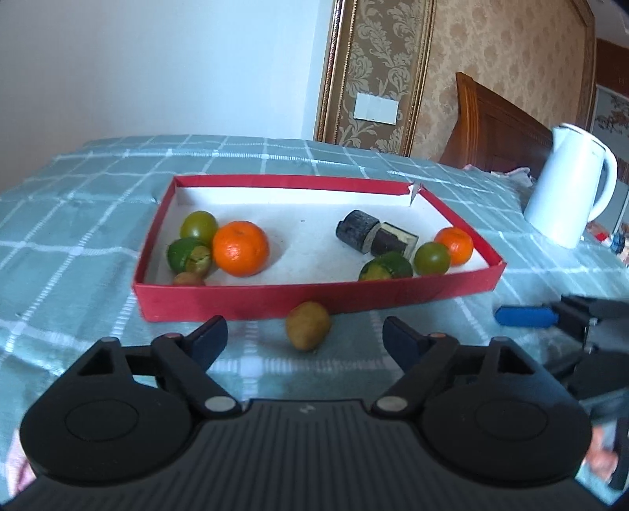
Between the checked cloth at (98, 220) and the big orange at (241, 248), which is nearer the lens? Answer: the big orange
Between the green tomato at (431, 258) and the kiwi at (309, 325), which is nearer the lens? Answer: the kiwi
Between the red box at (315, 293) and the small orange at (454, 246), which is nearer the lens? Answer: the red box
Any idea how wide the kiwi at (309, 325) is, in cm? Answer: 2.9cm
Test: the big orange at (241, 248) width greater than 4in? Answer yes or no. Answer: no
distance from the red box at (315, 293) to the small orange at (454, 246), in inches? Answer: 6.5in
